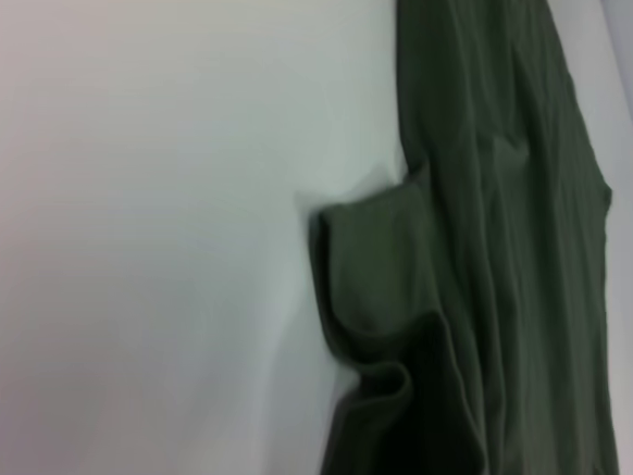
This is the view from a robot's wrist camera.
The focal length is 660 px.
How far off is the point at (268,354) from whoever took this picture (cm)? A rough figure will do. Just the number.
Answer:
19
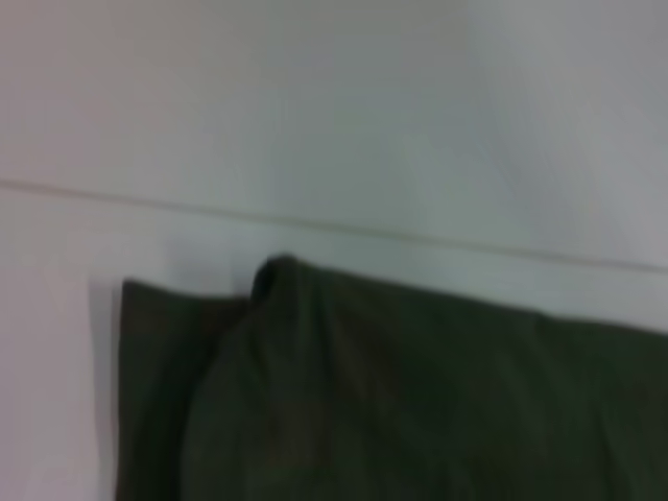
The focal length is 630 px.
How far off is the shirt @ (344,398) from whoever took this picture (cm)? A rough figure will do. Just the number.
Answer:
32
